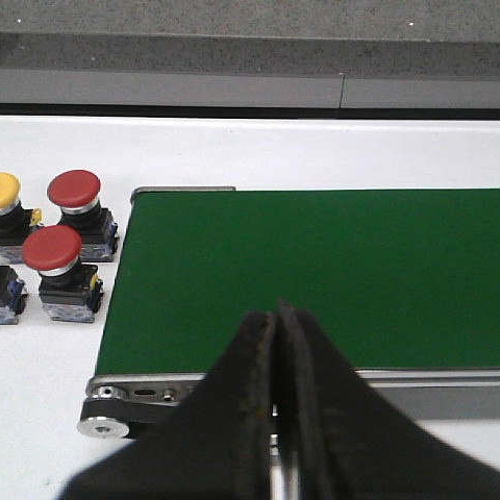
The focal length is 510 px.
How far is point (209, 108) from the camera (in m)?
0.569
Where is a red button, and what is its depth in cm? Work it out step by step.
Location: (75, 188)
Edges: (48, 189), (99, 189)
Span in the image = 99 - 48 = 51 px
True span ≈ 3.7 cm
Distance from the camera = focal length × true span / span in the image = 510 × 3.7 / 51 = 37.0 cm
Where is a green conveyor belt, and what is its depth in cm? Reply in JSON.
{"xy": [417, 278], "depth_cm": 33.7}
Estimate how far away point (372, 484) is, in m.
0.051
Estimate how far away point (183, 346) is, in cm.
30.2
